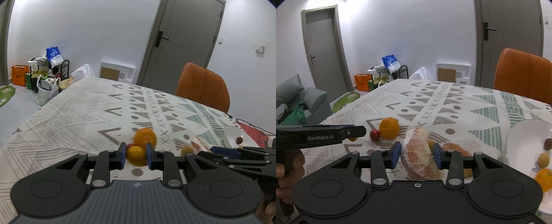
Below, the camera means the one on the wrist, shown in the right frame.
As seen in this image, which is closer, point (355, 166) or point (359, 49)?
point (355, 166)

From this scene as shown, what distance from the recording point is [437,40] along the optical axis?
1458 millimetres

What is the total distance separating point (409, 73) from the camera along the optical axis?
6.304ft

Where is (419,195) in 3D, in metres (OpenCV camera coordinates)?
(0.001, 0.036, 0.048)

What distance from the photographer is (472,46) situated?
1.305 m

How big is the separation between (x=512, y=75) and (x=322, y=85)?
279.7 cm

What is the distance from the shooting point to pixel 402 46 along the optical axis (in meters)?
1.730

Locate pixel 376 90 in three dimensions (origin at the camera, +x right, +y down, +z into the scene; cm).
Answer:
(-16.1, -9.2, 48.3)

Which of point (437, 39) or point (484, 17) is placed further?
point (437, 39)

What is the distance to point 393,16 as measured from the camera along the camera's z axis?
149.4 centimetres

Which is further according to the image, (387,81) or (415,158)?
(387,81)

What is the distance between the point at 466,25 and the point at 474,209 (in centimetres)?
167.8

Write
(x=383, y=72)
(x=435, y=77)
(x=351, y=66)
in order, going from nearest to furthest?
(x=435, y=77), (x=383, y=72), (x=351, y=66)

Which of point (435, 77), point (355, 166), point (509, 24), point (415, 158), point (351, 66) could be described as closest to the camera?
point (355, 166)

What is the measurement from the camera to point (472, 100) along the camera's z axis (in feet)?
1.118

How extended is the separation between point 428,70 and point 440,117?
1.600 metres

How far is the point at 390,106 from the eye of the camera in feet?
1.186

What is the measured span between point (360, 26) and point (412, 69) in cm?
137.9

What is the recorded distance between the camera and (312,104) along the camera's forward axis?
1.138 meters

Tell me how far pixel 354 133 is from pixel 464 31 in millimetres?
1617

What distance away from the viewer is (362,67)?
2.308 m

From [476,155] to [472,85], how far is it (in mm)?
1662

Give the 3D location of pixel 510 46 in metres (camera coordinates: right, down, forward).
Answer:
(1.074, -0.779, 1.054)
